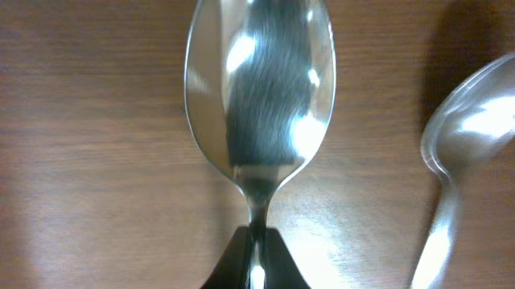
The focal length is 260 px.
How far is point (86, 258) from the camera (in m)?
0.15
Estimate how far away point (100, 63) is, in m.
0.12
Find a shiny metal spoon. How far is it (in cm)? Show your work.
Location: (260, 73)
Opposite edges: (198, 144), (319, 144)
Apparent span = 319 - 198 = 121 px
True span ~ 3.8 cm
Depth = focal length * true span / apparent span = 260 * 3.8 / 121 = 8.2 cm
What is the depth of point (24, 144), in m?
0.13
